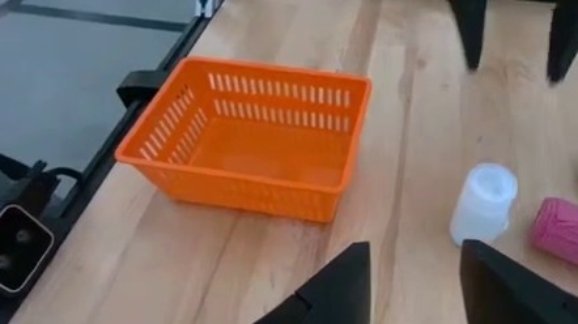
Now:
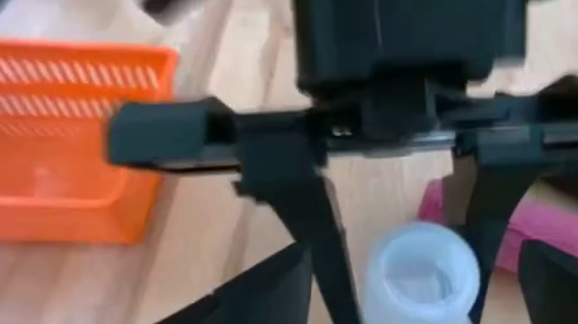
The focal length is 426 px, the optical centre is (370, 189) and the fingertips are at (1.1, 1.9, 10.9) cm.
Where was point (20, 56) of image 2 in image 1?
[245, 75]
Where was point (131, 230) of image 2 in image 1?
[330, 214]
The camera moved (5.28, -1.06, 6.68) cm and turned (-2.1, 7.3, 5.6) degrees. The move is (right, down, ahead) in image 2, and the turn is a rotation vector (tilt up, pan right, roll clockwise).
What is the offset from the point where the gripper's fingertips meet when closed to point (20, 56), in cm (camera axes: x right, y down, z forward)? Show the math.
Same point in image 1: (245, 75)
Lens distortion: small
With the camera's turn undone = (245, 75) rotated by (2.1, -7.3, -5.6) degrees = (170, 68)
Parallax in x = 170 - 20 = 150 px
Pixels from centre = 170 - 370 = -200 px
Depth = (focal length × move right - pixels from centre × move ahead) / parallax = (426 × 5.28 - (-200) × 6.68) / 150 = (2249.28 - (-1336)) / 150 = 3585.28 / 150 = 23.9 cm
Right of the camera ≈ -19.9 cm
Down from the camera ≈ -7.6 cm
Offset = (right, down, depth) - fingertips = (-19.9, -7.6, 23.9) - (1.1, 1.9, 10.9) = (-21.0, -9.5, 13.0) cm
Would the fingertips close on that exact spot? no
